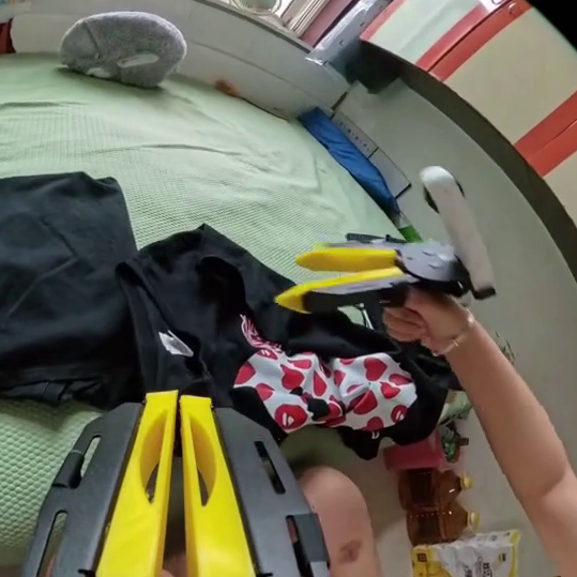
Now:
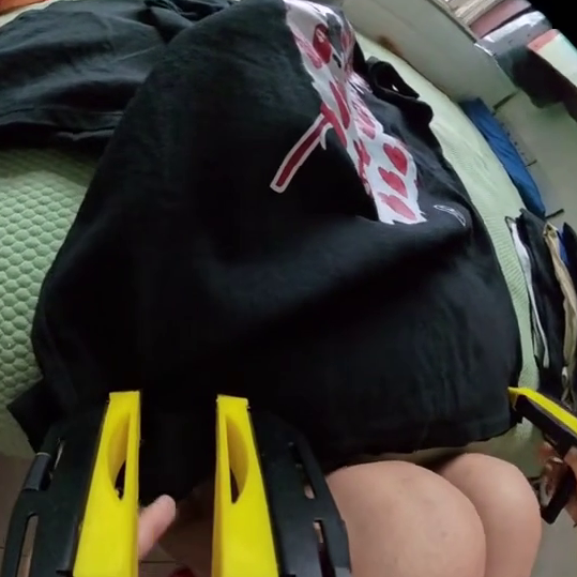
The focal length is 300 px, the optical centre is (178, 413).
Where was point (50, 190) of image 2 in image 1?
[9, 428]
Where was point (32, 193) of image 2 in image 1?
[0, 432]
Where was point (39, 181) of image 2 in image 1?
out of view
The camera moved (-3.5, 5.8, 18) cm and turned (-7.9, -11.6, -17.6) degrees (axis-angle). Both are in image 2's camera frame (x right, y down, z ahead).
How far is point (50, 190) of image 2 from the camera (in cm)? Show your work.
In image 1: (9, 428)
Lens distortion: too large to triangulate
Estimated depth ≈ 13.8 cm
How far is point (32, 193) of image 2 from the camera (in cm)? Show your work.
In image 1: (0, 432)
Lens distortion: too large to triangulate
Estimated depth ≈ 13.6 cm
